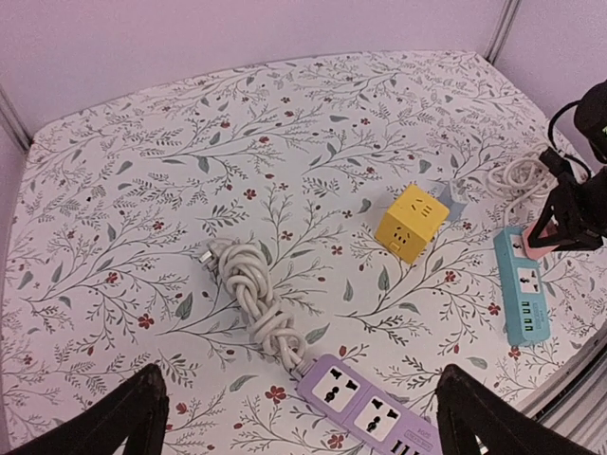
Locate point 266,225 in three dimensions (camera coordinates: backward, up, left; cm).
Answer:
(-39.8, -0.3, 4.3)

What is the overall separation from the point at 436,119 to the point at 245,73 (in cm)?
37.4

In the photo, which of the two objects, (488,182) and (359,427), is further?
(488,182)

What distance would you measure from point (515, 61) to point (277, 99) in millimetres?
690

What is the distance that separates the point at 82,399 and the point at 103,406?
315 mm

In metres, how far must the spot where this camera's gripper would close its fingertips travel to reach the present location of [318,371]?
0.205

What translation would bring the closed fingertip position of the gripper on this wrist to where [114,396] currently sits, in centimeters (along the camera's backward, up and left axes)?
(2.3, 0.5, 5.1)

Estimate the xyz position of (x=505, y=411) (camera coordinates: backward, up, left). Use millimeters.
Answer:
(-61, -48, -52)

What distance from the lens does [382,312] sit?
0.343m

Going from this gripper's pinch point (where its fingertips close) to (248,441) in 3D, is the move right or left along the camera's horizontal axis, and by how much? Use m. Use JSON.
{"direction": "left", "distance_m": 0.051}

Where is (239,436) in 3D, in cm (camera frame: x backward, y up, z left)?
(-26.6, -20.9, 6.0)

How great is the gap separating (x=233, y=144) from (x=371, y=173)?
20.8 centimetres

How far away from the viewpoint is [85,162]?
44.6 centimetres

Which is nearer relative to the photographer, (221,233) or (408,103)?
(221,233)

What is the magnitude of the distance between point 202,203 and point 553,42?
874 mm

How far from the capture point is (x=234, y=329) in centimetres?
32.6

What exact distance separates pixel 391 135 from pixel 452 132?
0.126 meters

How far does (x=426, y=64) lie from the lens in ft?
2.125

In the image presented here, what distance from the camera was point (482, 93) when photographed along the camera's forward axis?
1.988 ft

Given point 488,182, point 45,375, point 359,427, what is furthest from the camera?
point 488,182

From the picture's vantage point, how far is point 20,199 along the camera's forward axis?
402mm

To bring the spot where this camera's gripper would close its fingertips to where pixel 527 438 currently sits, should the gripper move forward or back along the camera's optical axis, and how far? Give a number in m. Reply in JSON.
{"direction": "back", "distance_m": 0.044}

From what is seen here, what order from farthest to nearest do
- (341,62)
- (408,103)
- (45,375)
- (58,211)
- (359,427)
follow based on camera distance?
(341,62) > (408,103) > (58,211) > (45,375) > (359,427)

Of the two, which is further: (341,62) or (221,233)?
(341,62)

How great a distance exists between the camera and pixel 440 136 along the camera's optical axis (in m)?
0.509

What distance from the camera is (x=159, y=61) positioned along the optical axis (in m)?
0.517

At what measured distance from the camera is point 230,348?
0.315 meters
